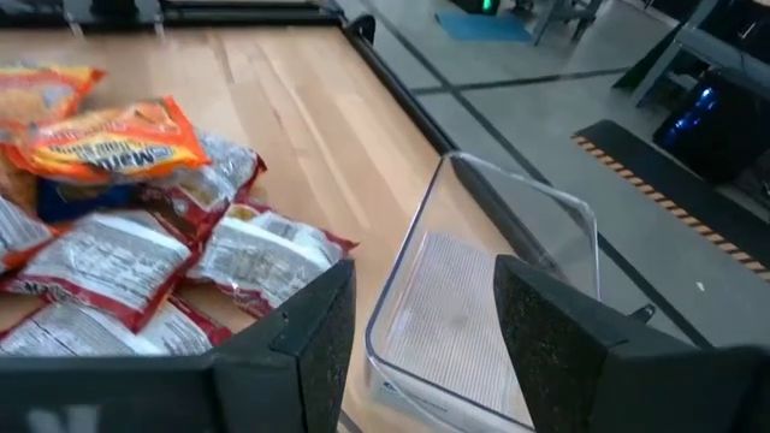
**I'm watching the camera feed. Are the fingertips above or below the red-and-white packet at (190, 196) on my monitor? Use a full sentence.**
The fingertips appear below the red-and-white packet at (190, 196) in the shot.

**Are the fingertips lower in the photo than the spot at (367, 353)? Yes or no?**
No.

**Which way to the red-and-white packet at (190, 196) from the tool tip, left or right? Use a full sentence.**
Compared with the jaws, the red-and-white packet at (190, 196) is off to the left.

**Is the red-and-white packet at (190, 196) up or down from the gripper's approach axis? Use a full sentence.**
To aim directly at the red-and-white packet at (190, 196), the end effector must shift, in its own frame, down.

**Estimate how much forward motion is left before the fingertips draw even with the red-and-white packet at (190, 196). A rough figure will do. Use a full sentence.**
The approach depth from the fingertips to the red-and-white packet at (190, 196) is about 0.26 metres.

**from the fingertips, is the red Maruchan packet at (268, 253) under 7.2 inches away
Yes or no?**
No.

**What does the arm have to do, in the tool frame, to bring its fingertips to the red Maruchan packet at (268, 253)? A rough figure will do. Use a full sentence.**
Using the gripper's own axes, the move from the fingertips to the red Maruchan packet at (268, 253) is 0.11 metres to the left, 0.09 metres down and 0.21 metres forward.

